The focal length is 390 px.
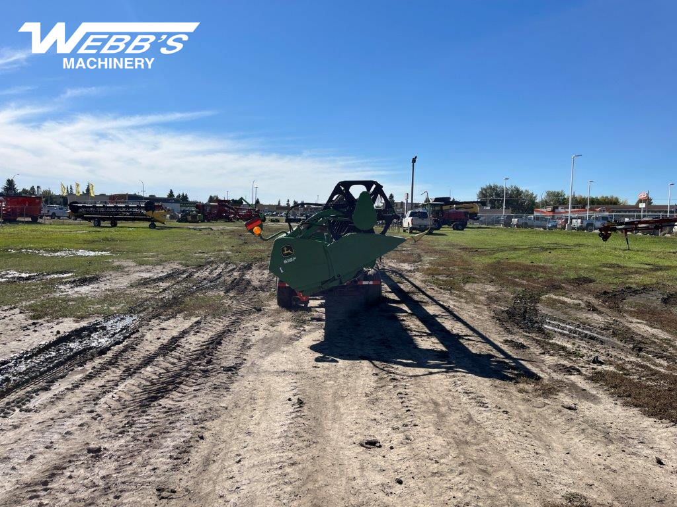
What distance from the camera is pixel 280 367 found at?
227 inches

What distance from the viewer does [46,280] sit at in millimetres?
11820

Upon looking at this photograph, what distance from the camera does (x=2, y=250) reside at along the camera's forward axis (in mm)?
18062

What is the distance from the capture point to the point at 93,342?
659 cm

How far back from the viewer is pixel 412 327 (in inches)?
313

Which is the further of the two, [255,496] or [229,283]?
[229,283]

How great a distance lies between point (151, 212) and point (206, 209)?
64.0 feet

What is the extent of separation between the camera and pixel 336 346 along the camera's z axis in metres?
6.71

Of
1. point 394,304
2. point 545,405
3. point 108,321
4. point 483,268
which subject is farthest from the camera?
point 483,268

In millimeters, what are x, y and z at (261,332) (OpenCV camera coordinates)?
(-1456, 1494, 7461)

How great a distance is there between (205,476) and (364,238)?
4.82m

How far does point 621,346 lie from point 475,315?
9.11 ft

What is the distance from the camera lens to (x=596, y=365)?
5957 mm

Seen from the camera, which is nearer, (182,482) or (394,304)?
(182,482)

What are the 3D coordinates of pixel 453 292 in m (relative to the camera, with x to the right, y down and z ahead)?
(3.40, 1.14, 11.63)

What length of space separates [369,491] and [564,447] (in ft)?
6.73

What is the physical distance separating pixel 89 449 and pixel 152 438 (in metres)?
0.53

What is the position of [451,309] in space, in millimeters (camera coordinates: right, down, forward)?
(2725, 1350, 9539)

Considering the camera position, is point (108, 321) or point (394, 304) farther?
point (394, 304)

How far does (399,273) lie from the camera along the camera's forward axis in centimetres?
1489

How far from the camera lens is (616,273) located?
1393 cm

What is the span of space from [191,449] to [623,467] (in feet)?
12.9

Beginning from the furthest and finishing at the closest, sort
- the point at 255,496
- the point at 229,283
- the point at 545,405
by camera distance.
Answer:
the point at 229,283
the point at 545,405
the point at 255,496
